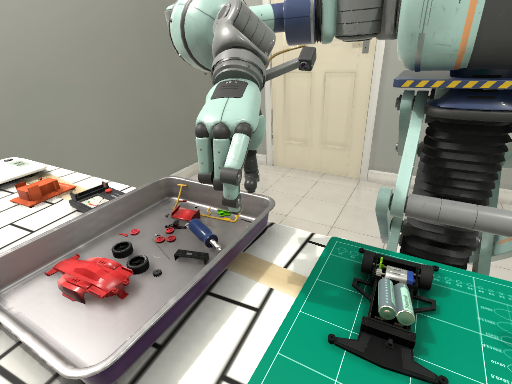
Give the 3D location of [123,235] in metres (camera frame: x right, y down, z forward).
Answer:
(-0.192, 0.063, 0.424)

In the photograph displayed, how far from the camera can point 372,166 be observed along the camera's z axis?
2.278 m

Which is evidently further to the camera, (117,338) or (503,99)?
(503,99)

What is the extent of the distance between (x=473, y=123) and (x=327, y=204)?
1496 millimetres

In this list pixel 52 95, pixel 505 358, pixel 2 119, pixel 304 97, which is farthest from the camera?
pixel 304 97

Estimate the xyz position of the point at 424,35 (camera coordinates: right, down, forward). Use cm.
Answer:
(27.7, -25.7, 48.0)

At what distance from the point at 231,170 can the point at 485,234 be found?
67.9 centimetres

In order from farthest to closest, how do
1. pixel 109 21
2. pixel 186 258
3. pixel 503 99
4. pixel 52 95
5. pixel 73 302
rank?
pixel 109 21, pixel 52 95, pixel 503 99, pixel 186 258, pixel 73 302

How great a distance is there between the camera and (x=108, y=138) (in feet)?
6.062

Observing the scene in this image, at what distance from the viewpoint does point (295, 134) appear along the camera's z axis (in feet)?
8.201

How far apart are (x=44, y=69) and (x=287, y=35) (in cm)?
147.6

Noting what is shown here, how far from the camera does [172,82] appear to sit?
221.6 centimetres

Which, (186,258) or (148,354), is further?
(186,258)

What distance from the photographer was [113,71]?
179.5cm

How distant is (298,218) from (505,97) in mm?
1432

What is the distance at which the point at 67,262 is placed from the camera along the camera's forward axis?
0.359 metres

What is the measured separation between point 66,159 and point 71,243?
1.525 meters

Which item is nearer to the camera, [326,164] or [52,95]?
[52,95]

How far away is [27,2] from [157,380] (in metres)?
1.831

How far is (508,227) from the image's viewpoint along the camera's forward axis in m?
0.461

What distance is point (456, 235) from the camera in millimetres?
642

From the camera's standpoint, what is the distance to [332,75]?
2167 mm

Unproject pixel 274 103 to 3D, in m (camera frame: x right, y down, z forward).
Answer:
(0.157, -0.751, 2.477)
